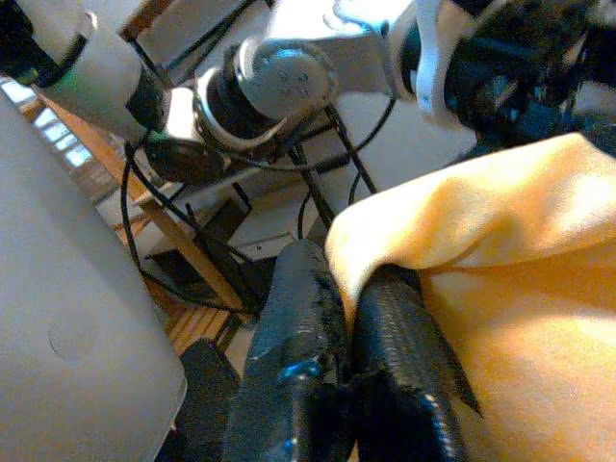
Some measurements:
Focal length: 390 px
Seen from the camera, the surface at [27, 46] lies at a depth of 24.1 cm.
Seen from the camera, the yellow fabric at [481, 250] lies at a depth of 8.0 cm.
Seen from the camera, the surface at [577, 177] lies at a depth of 7.4 cm.
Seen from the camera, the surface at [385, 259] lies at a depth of 7.3 cm.
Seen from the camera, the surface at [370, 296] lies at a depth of 7.0 cm.
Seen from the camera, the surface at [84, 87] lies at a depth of 26.9 cm.
